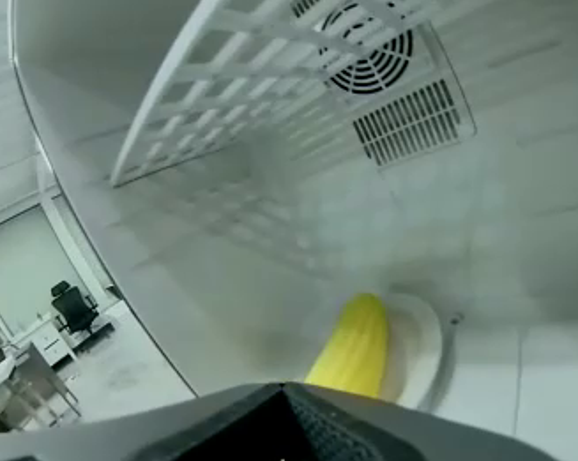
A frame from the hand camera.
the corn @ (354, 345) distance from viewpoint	18.8 cm
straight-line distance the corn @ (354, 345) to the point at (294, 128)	21.9 cm
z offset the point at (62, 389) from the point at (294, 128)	160.7 cm
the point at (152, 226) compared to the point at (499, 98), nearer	the point at (499, 98)
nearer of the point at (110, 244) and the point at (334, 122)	the point at (110, 244)
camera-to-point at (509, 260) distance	19.5 cm
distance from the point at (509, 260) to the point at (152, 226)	31.9 cm
